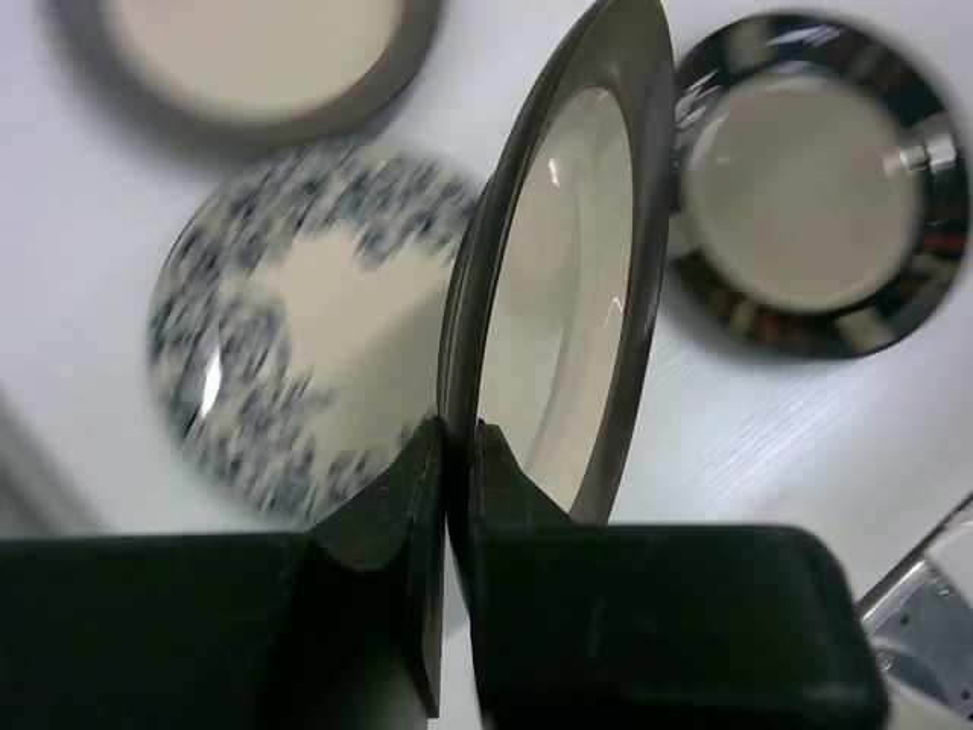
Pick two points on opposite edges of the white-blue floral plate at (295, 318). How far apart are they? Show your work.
Physical size ≈ 21.0 cm
Edge pixels: (260, 510), (336, 142)
Apparent size = √((336 − 260)² + (510 − 142)²) = 376 px
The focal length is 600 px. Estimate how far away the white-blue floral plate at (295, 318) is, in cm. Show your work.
Distance = focal length × physical size ÷ apparent size = 600 × 21.0 ÷ 376 = 33.5 cm
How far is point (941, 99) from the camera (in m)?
0.382
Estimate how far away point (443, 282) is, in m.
0.355
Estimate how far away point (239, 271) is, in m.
0.341
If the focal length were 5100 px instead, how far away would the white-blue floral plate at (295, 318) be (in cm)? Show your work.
Distance = focal length × physical size ÷ apparent size = 5100 × 21.0 ÷ 376 = 284.8 cm
